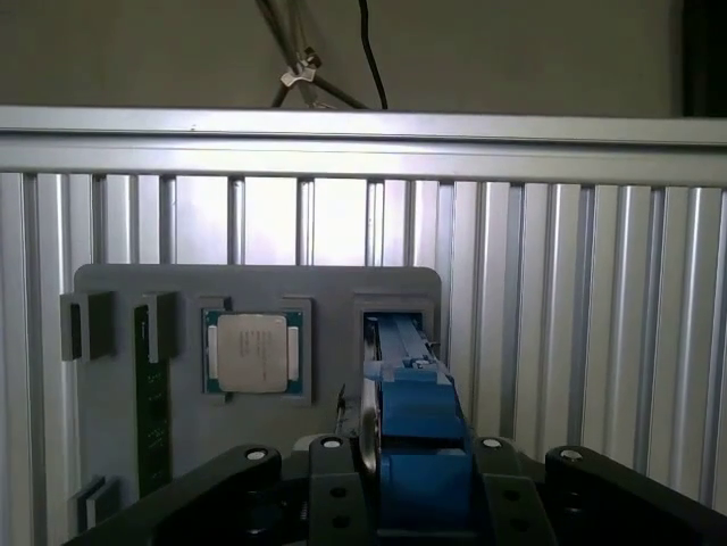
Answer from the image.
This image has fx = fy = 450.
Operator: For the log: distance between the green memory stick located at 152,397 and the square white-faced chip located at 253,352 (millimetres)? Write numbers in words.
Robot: Sixty-three millimetres.
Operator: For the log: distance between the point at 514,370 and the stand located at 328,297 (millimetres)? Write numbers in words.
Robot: One hundred sixteen millimetres.
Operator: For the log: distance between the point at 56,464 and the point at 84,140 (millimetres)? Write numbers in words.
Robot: One hundred ninety-two millimetres.
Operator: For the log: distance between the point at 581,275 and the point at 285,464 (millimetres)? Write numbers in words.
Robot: Two hundred fourteen millimetres.
